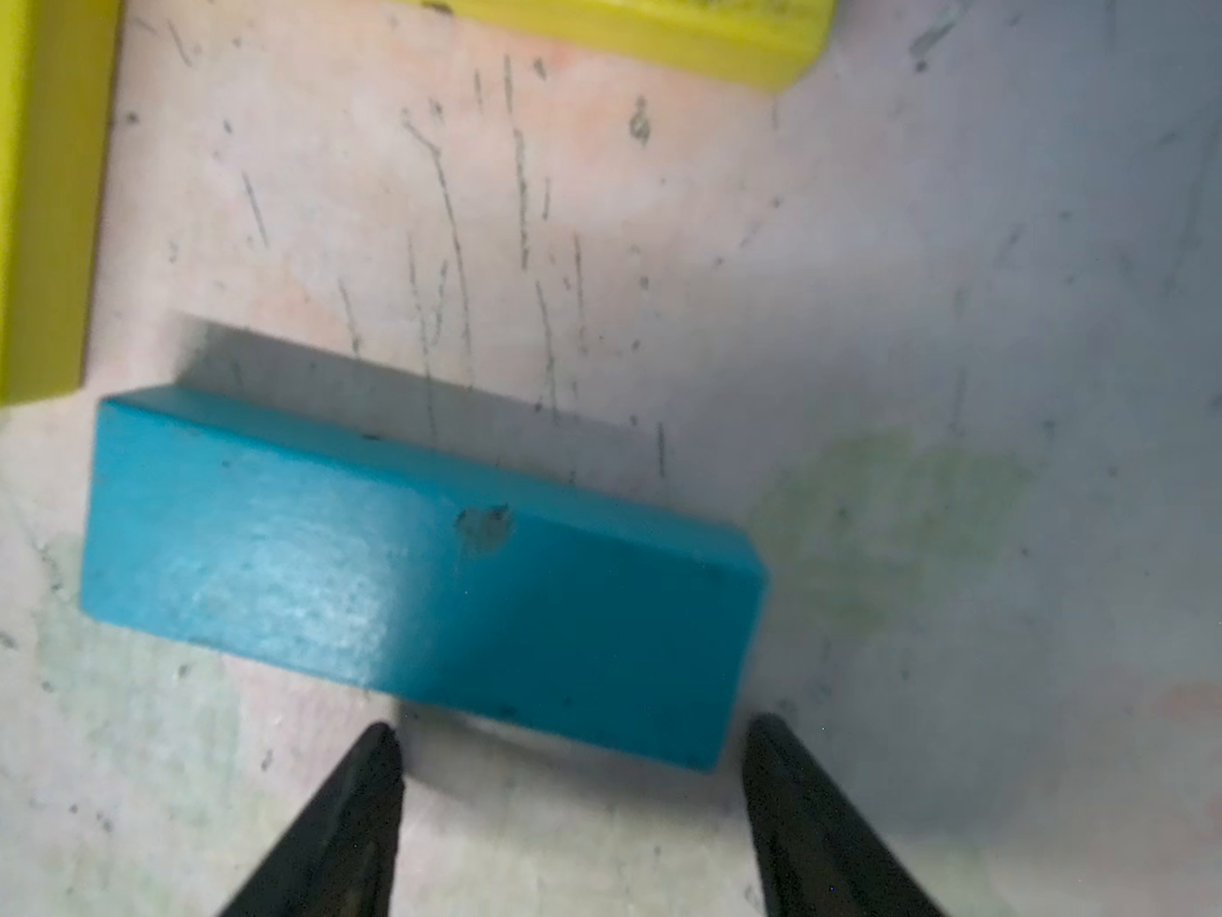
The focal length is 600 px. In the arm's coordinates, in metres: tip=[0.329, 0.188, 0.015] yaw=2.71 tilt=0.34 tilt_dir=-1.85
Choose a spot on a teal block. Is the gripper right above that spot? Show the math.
Teal block: at (421, 575)
Where the gripper would land: (560, 728)
Offset right in the picture ≈ -0.017 m
Offset up in the picture ≈ 0.031 m
Picture right, in the arm's axes = (cos(yaw), sin(yaw)) = (cos(2.71), sin(2.71)) = (-0.908, 0.418)
Picture up, in the arm's axes = (-sin(yaw), cos(yaw)) = (-0.418, -0.908)
Move = offset right × picture right + offset up × picture up = -0.017 × (-0.908, 0.418) + 0.031 × (-0.418, -0.908) = (0.002, -0.035) m
New position = tip + move = (0.329, 0.188) + (0.002, -0.035) = (0.331, 0.153) m
Distance to move = √(0.002² + (-0.035)²) = 0.035 m
Lined up (within 0.02 m)? 0.035 ≥ 0.02, so no
